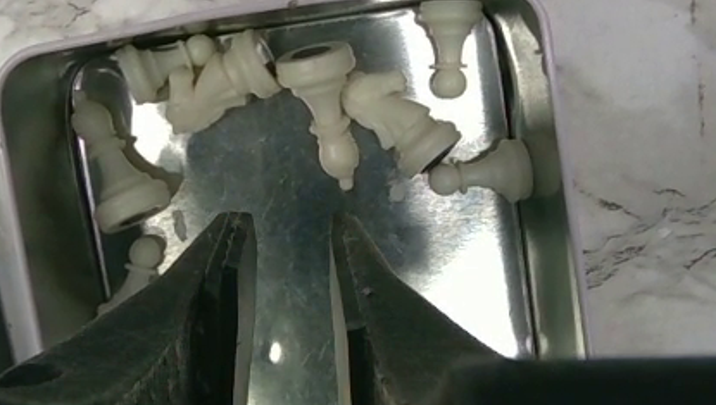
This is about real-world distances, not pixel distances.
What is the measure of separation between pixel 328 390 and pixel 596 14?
124 millimetres

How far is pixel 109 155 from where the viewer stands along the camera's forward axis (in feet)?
0.61

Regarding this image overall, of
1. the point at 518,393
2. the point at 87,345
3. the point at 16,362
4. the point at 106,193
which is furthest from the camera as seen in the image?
the point at 16,362

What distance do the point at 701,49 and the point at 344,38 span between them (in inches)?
3.71

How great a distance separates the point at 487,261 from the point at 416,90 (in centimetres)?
5.0

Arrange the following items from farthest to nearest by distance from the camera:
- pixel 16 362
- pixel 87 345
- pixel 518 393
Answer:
pixel 16 362, pixel 87 345, pixel 518 393

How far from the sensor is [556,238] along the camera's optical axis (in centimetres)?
17.8

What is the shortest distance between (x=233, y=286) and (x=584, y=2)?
128mm

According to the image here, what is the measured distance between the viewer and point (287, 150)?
0.20 meters

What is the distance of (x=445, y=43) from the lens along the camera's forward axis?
7.20 inches

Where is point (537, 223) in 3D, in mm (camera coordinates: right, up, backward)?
(44, -5, -189)

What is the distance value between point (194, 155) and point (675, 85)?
0.423ft

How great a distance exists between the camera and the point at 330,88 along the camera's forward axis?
182mm

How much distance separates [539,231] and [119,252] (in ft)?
0.36

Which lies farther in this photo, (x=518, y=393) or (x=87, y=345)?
(x=87, y=345)

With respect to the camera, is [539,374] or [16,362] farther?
[16,362]

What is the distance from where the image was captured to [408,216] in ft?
0.66

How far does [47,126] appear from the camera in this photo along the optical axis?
176 millimetres

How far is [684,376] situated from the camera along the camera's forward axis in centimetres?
3.5

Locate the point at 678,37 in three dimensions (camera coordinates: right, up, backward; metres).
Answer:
(0.084, 0.044, -0.198)

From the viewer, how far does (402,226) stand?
20.3cm

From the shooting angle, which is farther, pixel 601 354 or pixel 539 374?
pixel 601 354

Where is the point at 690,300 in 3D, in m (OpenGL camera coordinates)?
(0.090, -0.026, -0.211)
